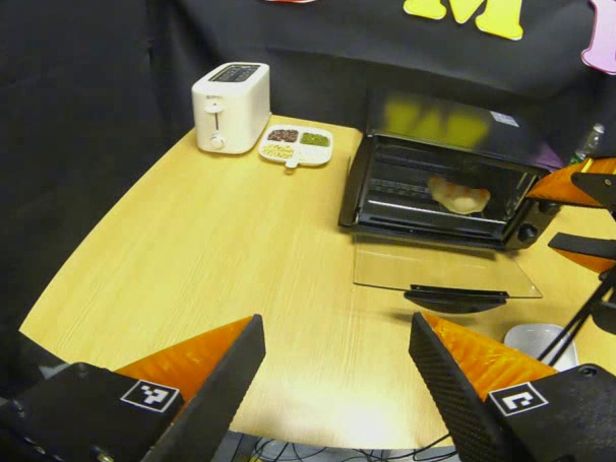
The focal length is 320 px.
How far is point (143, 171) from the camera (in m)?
0.832
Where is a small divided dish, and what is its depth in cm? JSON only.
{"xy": [296, 144], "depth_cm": 65.8}
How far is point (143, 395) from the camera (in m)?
0.060
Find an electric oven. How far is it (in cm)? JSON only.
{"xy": [446, 188], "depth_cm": 48.1}
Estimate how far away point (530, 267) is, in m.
0.464
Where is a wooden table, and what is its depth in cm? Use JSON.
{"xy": [228, 248], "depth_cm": 43.1}
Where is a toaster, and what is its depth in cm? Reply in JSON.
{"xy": [231, 107], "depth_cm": 54.3}
